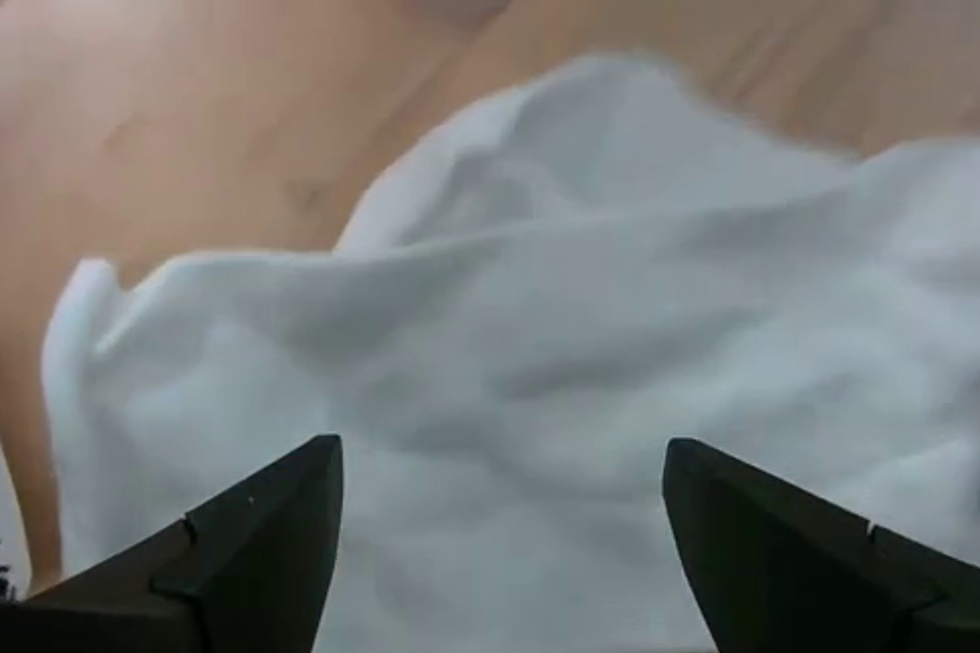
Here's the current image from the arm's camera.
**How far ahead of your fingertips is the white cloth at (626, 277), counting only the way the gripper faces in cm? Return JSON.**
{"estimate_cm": 3.7}

